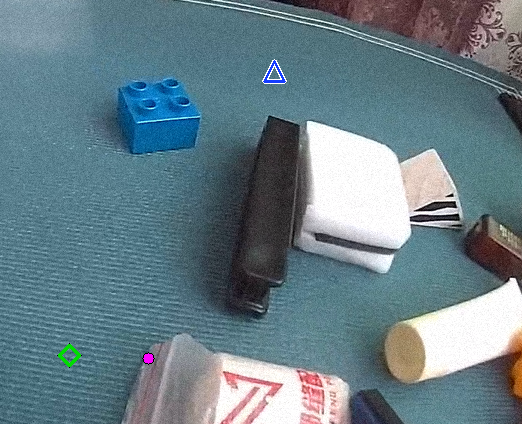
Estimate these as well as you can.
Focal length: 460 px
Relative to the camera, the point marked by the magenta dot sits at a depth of thirteen centimetres.
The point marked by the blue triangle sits thirty-one centimetres from the camera.
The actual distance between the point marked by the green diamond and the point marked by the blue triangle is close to twenty-four centimetres.
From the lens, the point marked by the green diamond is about thirteen centimetres away.
